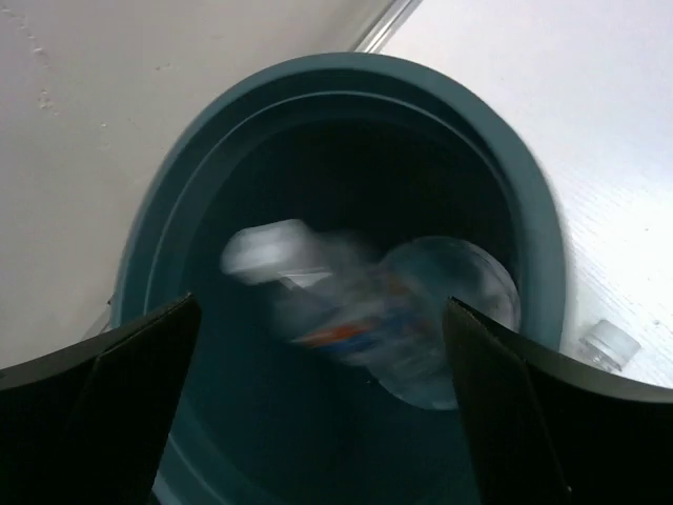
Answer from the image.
If I'm looking through this camera, how far away is pixel (296, 478) in centimetres? Round it. Just the number. Answer: 22
Estimate how far from the lens pixel (194, 219) is. Answer in centimetres. Round it. Just the number. Answer: 27
what depth is pixel (74, 277) at
Answer in centimetres. Round it. Just the number. Answer: 59
Pixel (63, 55) — depth in centimetres? Round it. Just the number. Answer: 39
